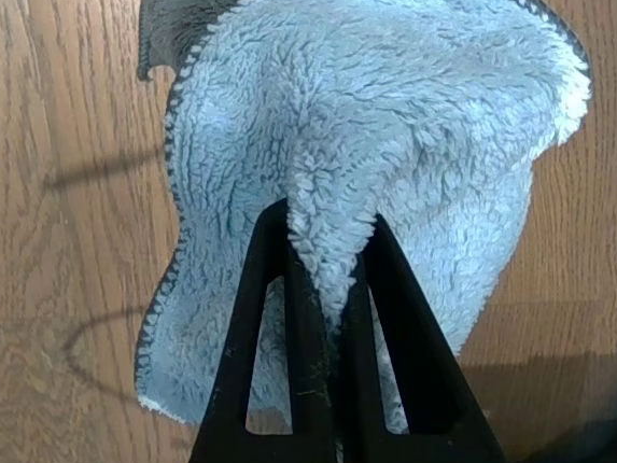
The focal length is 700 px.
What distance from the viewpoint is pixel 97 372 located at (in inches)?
20.67

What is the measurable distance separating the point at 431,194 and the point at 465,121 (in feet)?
0.049

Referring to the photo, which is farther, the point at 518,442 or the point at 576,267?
the point at 518,442

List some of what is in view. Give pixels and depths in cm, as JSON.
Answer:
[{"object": "cloth", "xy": [366, 139], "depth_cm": 12.6}]

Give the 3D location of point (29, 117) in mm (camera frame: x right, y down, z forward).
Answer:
(-181, -73, 448)

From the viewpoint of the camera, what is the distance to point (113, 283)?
49.8cm

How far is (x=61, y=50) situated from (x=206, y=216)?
0.337 metres

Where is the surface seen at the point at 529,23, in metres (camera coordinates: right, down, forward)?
(0.044, -0.042, 0.148)

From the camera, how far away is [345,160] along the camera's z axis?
0.405ft

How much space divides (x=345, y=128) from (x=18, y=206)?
399mm

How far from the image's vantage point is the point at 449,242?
149 millimetres

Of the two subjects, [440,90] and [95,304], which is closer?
[440,90]

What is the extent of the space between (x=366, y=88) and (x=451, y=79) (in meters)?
0.017

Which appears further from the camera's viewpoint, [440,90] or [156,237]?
[156,237]

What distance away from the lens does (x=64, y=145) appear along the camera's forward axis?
0.457 meters

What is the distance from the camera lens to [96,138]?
1.500 ft

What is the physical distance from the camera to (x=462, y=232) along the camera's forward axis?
5.90 inches

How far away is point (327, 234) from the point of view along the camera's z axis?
0.118 m
